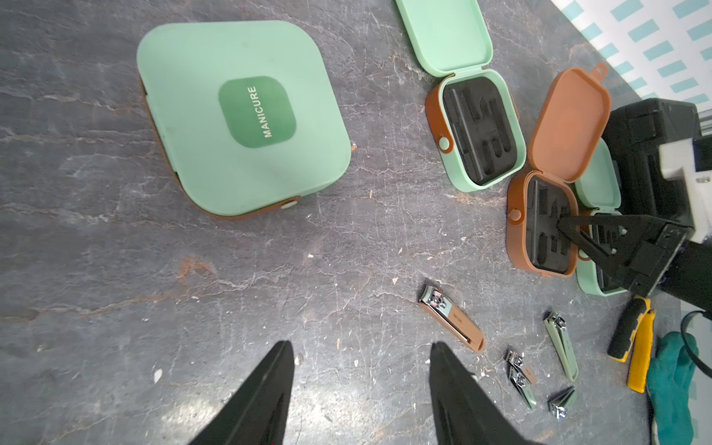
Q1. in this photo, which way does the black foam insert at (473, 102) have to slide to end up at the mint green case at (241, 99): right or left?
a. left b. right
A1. a

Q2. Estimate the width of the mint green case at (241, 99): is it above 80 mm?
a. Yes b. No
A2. a

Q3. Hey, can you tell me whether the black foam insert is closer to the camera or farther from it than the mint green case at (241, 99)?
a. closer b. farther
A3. b

